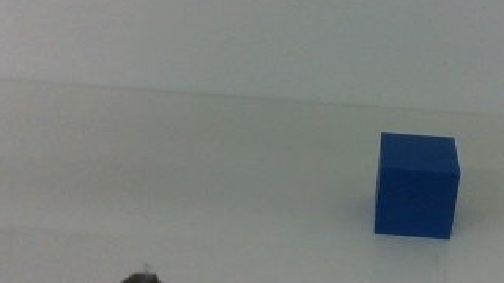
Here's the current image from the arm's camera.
Compute the depth of the blue cube near <416, 184> in camera coordinates. I need it in inches.
Answer: Maybe 17.4 in.
How much jaw opening does the blue cube near <416, 184> require in inches?
Answer: Maybe 2.0 in.
